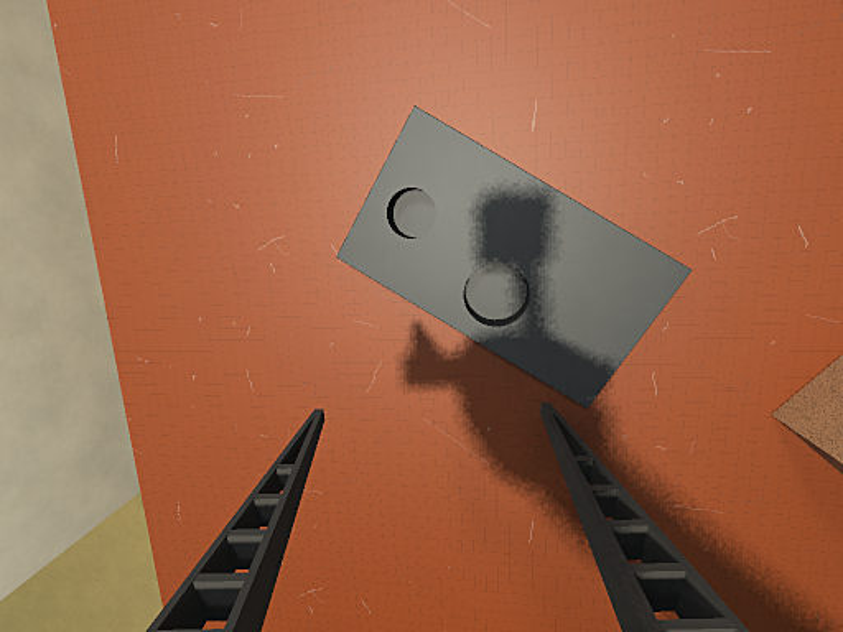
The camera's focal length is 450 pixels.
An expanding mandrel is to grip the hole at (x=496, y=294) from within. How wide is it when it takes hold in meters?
About 0.041 metres
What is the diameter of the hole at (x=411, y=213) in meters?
About 0.031 metres
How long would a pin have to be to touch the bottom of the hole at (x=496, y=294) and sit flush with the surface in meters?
About 0.020 metres
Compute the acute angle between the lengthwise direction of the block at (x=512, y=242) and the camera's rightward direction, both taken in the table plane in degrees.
About 30 degrees
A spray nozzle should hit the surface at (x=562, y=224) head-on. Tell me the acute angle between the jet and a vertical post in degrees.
About 0 degrees
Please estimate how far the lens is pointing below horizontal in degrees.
About 75 degrees
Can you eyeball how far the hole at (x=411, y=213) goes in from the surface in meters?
About 0.020 metres
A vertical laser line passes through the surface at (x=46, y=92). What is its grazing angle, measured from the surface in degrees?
About 0 degrees
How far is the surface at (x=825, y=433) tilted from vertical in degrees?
About 0 degrees
